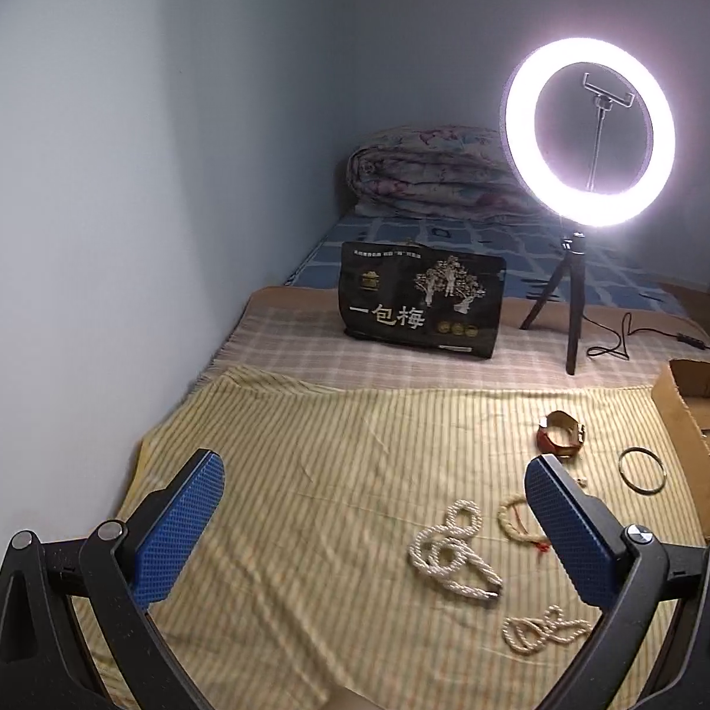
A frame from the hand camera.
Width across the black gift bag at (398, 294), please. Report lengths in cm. about 14.4 centimetres
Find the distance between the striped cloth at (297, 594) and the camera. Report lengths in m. about 0.253 metres
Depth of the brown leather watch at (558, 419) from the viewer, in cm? about 39.7 centimetres
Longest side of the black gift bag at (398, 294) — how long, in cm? about 23.5 centimetres
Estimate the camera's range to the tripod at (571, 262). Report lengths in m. about 0.453 metres
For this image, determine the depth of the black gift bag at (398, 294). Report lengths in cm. about 51.5 centimetres
